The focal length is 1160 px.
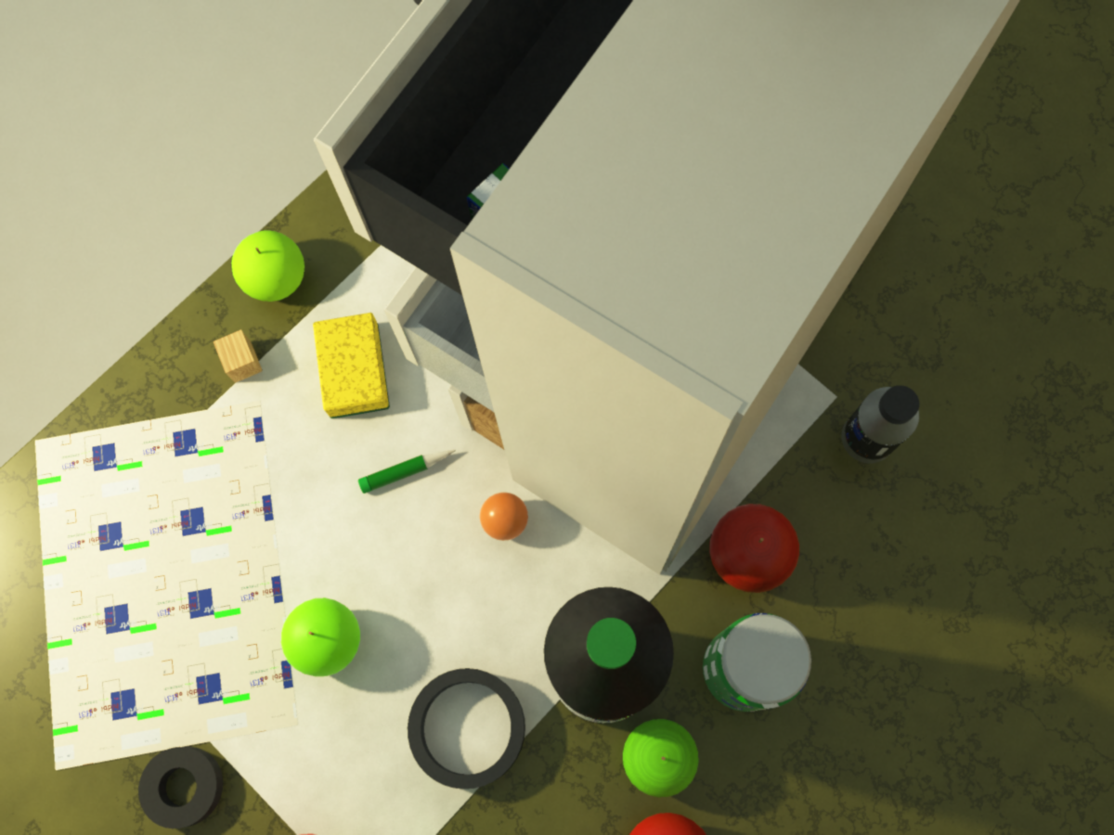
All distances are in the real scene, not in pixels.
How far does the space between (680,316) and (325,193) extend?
2.230 feet

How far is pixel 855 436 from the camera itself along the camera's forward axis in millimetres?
1017

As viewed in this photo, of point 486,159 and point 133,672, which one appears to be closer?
point 486,159

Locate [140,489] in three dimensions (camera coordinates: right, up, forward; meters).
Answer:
(-0.380, -0.066, 1.062)

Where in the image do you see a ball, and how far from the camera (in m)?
(503, 516), 1.005 m

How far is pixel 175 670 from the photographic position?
101.8 cm

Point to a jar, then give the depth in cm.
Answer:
(757, 663), 87.9 cm

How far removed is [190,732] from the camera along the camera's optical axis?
3.292ft

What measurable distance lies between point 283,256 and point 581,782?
0.537 metres

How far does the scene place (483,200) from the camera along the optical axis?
614 mm

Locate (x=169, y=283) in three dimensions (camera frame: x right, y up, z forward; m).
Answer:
(-0.688, 0.238, 2.064)

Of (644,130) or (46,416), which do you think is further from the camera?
(46,416)

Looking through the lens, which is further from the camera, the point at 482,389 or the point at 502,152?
the point at 482,389

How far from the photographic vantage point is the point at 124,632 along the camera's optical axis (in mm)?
1028

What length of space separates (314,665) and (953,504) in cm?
57.8

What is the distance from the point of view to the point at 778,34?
585mm

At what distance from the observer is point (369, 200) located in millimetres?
633

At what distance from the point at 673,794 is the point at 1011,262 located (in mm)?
587

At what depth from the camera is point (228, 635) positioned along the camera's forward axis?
1.025 metres
